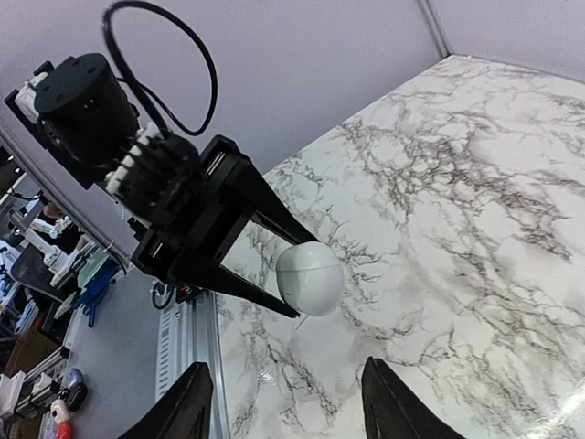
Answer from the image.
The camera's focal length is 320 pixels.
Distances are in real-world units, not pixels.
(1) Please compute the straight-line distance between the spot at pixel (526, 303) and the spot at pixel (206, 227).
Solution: It's about 10.7in.
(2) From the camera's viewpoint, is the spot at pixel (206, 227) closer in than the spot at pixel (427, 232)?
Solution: Yes
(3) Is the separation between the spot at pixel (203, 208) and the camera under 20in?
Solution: Yes
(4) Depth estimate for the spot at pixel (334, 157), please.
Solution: That's 22.8in.
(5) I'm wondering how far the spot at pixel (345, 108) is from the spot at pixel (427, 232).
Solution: About 18.9in.
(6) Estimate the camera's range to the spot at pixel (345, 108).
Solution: Close to 28.6in.
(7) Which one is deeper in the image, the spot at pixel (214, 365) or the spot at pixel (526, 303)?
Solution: I'd go with the spot at pixel (214, 365).
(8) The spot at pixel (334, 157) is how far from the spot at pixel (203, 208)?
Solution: I get 17.1in.
